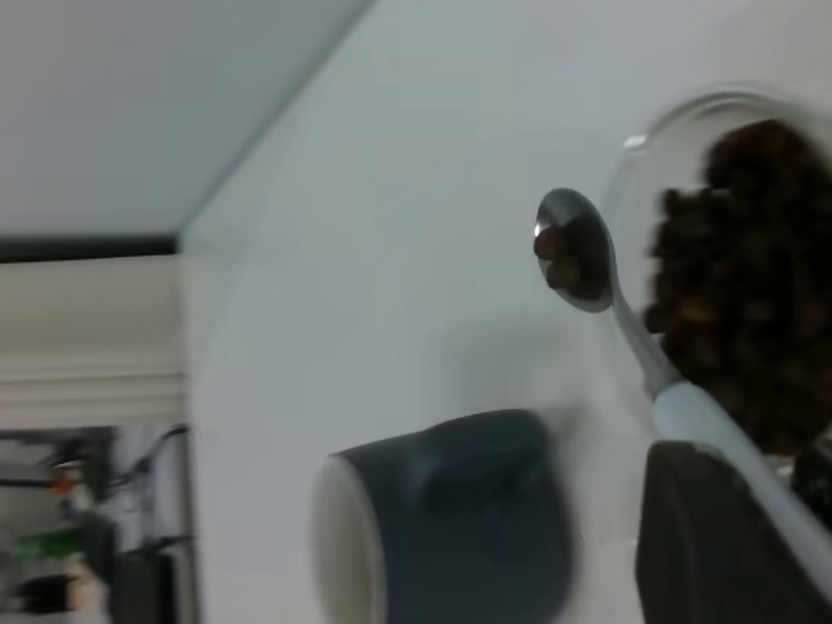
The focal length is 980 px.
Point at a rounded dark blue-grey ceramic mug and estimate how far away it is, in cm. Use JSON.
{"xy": [443, 526], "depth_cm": 37.0}
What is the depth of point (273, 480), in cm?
73.7
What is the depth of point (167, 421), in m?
1.03
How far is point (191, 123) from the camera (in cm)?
72.1
